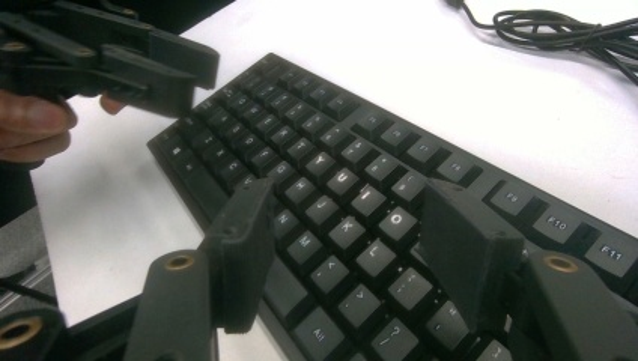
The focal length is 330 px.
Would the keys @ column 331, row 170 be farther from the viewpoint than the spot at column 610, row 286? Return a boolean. True
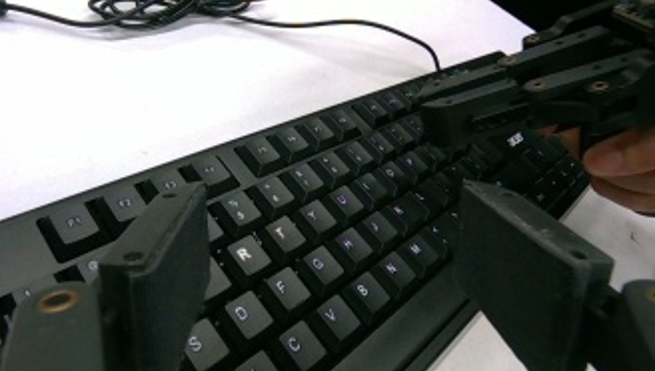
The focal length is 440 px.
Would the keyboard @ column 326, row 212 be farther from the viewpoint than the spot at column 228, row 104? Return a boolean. False
